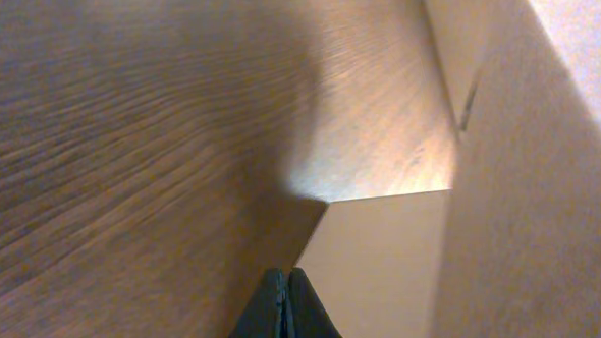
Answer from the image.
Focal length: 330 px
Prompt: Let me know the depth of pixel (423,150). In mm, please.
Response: 544mm

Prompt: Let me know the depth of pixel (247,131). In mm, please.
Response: 214mm

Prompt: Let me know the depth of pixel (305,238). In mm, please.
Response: 248mm

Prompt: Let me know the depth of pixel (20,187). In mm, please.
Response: 114mm

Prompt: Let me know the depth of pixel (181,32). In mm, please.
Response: 182mm

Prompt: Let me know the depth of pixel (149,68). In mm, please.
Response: 163mm

